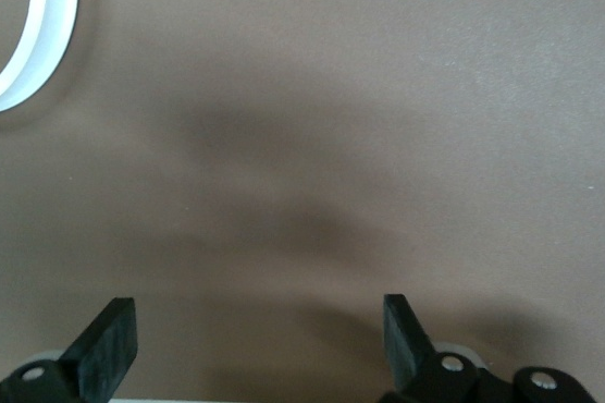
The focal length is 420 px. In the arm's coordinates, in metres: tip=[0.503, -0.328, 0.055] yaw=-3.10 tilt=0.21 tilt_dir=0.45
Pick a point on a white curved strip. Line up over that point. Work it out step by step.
White curved strip: at (47, 32)
Going straight down, the gripper lands at: (291, 244)
Offset right in the picture ≈ -0.124 m
Offset up in the picture ≈ 0.113 m
Picture right, in the arm's axes = (cos(yaw), sin(yaw)) = (cos(-3.10), sin(-3.10)) = (-0.999, -0.042)
Picture up, in the arm's axes = (-sin(yaw), cos(yaw)) = (0.042, -0.999)
Move = offset right · picture right + offset up · picture up = -0.124 · (-0.999, -0.042) + 0.113 · (0.042, -0.999) = (0.129, -0.108) m
New position = tip + move = (0.503, -0.328) + (0.129, -0.108) = (0.632, -0.436) m
Distance to move = √(0.129² + (-0.108)²) = 0.168 m
Lined up already (within 0.02 m)? 0.168 ≥ 0.02, so no
